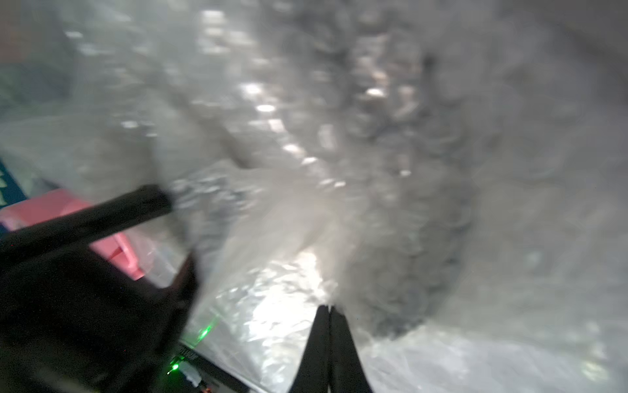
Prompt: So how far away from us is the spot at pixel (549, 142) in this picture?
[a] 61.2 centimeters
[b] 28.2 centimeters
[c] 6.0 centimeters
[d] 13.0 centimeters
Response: [c] 6.0 centimeters

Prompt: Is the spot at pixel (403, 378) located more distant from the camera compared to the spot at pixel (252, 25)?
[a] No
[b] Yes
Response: [b] Yes

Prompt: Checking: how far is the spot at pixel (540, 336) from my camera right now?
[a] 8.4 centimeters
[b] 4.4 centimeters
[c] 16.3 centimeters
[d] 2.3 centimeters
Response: [a] 8.4 centimeters

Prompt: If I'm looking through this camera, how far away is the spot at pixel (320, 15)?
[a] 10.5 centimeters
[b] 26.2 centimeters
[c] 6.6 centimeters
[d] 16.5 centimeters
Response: [c] 6.6 centimeters

